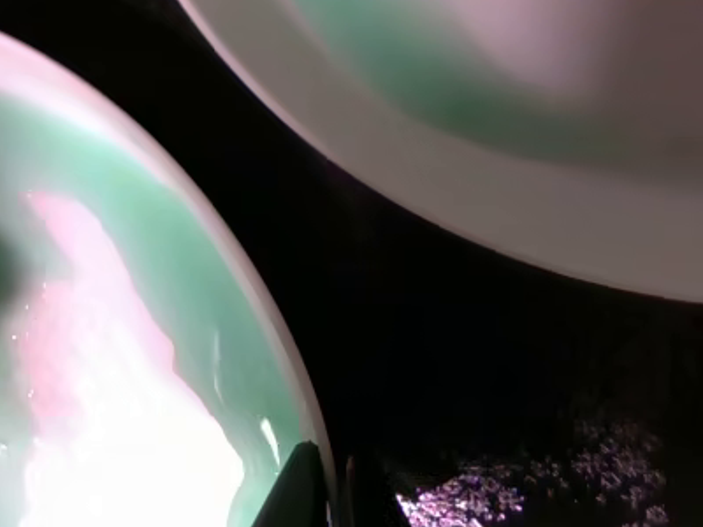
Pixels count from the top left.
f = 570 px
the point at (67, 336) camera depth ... 12 cm
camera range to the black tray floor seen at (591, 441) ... 10 cm
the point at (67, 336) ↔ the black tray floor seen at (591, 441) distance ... 10 cm
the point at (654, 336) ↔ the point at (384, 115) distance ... 6 cm
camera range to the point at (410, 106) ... 9 cm
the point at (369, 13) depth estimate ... 9 cm
